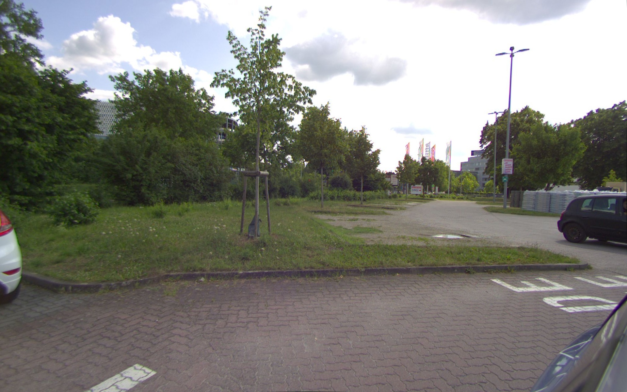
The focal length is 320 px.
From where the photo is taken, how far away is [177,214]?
1205 cm

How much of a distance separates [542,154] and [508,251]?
2529 cm

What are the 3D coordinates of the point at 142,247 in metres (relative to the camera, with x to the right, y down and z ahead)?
(-3.05, 0.97, 5.92)

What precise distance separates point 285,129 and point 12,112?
3307cm

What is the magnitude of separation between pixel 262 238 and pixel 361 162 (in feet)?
63.7

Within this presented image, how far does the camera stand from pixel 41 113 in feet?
33.8

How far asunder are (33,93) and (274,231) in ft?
30.3

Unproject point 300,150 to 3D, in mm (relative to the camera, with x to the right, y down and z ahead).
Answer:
(-491, -2383, 19309)

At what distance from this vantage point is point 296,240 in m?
6.69

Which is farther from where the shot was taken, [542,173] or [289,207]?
[542,173]

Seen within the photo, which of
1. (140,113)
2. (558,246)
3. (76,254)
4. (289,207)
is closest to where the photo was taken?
(76,254)

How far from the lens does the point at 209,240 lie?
6.47m

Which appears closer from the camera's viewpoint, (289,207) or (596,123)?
(289,207)

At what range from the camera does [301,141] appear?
61.2 feet

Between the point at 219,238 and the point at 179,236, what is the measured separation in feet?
4.23

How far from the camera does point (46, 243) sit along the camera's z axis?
248 inches

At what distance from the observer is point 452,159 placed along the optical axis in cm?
6777

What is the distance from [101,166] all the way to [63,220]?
7.71m

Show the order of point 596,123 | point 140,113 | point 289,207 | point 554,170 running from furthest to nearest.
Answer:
1. point 596,123
2. point 554,170
3. point 140,113
4. point 289,207

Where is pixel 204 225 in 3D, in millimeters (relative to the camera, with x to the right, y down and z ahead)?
(-2795, 847, 8673)

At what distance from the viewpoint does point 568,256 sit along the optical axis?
21.5ft

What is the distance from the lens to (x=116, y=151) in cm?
1499

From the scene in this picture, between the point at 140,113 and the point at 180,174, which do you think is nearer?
the point at 180,174
